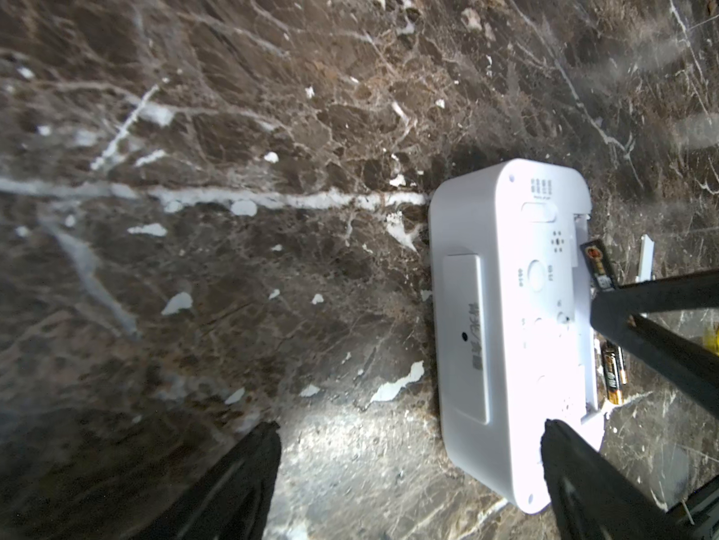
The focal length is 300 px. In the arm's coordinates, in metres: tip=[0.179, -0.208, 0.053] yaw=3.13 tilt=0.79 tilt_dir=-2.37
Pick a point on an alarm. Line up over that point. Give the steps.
Alarm: pixel (509, 327)
Where the gripper would land: (349, 394)
Offset right in the picture ≈ 0.044 m
Offset up in the picture ≈ 0.028 m
Picture right, in the arm's axes = (cos(yaw), sin(yaw)) = (cos(3.13), sin(3.13)) = (-1.000, 0.012)
Picture up, in the arm's axes = (-sin(yaw), cos(yaw)) = (-0.012, -1.000)
Move = offset right × picture right + offset up × picture up = 0.044 × (-1.000, 0.012) + 0.028 × (-0.012, -1.000) = (-0.044, -0.027) m
Goal = tip + move = (0.179, -0.208) + (-0.044, -0.027) = (0.135, -0.235) m
Length of the move = √((-0.044)² + (-0.027)²) = 0.052 m
Lined up before the move (within 0.02 m)? 0.052 ≥ 0.02, so no
